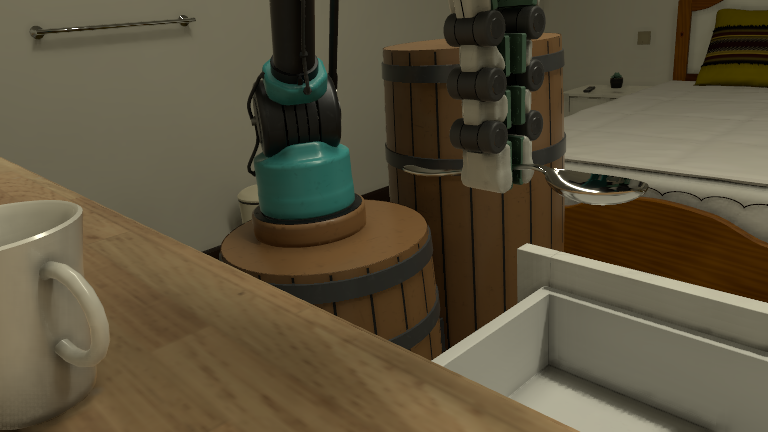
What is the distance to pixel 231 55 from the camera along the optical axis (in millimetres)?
2689

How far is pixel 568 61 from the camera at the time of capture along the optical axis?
14.146 feet

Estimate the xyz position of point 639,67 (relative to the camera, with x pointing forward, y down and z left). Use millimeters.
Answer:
(3958, -998, -1717)

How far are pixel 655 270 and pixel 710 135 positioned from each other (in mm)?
691

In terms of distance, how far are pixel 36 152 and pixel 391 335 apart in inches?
74.68

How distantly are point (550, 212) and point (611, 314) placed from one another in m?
0.70

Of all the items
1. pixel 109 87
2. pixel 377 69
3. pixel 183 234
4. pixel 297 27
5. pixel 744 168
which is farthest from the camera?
pixel 377 69

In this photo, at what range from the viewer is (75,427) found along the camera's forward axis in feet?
0.96

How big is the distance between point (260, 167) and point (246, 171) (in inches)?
76.87

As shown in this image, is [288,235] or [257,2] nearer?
[288,235]

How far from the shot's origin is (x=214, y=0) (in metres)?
2.59

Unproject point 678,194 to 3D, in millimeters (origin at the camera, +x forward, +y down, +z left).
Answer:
(1923, -70, -962)

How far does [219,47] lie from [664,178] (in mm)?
1912

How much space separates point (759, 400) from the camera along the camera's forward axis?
16.91 inches

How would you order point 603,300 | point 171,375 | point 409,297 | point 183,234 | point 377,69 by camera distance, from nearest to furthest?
point 171,375
point 603,300
point 409,297
point 183,234
point 377,69

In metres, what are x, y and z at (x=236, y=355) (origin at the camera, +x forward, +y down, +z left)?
(0.344, 0.081, 0.086)

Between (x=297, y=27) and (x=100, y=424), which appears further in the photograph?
(x=297, y=27)

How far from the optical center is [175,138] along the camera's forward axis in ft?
8.46

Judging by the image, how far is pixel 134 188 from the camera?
2.49 metres

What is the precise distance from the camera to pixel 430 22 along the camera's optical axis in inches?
139.41

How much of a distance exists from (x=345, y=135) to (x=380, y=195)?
17.78 inches

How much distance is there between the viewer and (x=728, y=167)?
189.5 cm
